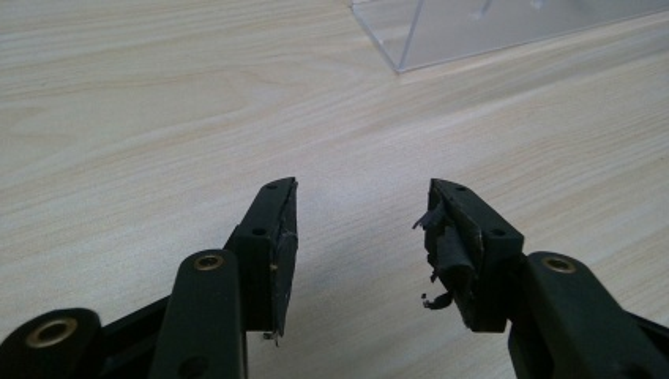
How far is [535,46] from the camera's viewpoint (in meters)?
0.224

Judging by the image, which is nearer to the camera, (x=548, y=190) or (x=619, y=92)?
(x=548, y=190)

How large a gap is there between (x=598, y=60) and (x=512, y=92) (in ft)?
0.248

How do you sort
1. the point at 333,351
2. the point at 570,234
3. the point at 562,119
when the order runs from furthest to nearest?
the point at 562,119, the point at 570,234, the point at 333,351

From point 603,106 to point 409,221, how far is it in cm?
14.8

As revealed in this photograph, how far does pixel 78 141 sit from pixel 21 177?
0.026 m

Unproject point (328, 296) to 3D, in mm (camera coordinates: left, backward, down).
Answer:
(2, -134, 42)

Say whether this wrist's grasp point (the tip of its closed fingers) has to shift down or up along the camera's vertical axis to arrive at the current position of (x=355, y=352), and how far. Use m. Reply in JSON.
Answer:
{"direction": "down", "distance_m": 0.052}

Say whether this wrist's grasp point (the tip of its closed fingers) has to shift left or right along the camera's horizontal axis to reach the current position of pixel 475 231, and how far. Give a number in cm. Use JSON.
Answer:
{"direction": "right", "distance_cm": 2.2}

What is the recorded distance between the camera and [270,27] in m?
0.211

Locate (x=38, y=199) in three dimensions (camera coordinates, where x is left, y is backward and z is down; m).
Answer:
(0.125, -0.143, 0.004)

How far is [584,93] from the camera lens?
0.205 m

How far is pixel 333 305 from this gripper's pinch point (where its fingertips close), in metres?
0.043

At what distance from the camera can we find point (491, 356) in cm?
12.8

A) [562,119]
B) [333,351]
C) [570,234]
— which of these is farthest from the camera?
[562,119]

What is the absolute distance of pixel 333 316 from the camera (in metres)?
0.130

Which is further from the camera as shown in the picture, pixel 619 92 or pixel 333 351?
pixel 619 92

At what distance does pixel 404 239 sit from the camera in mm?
149

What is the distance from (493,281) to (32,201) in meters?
0.176

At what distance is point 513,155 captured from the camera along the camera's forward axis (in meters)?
0.177

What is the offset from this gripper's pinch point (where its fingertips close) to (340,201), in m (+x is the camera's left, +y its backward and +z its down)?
(0.007, -0.042, -0.002)

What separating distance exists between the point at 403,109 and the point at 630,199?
0.121 metres

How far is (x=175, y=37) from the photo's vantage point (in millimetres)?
201

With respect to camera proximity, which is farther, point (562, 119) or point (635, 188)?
point (562, 119)

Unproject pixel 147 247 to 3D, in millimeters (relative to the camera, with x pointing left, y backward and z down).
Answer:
(75, -137, 23)

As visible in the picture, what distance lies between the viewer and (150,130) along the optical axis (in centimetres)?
16.6

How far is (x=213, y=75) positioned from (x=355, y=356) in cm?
15.7
